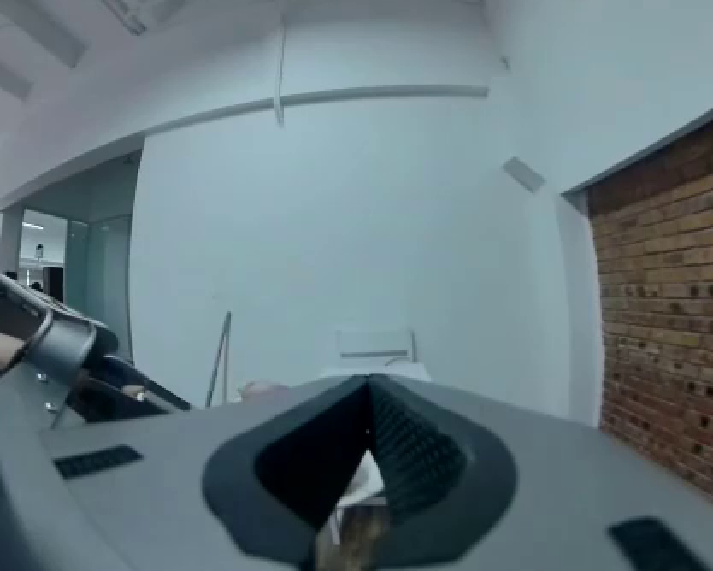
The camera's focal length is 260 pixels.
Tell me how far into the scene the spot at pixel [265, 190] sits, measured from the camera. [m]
1.22 m

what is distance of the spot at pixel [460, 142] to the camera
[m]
1.16 m

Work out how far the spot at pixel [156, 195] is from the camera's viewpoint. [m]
1.27 m

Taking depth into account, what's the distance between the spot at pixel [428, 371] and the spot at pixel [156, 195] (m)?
1.77 m

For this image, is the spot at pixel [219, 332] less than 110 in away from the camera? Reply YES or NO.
YES

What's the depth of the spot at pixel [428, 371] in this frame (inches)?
47 in

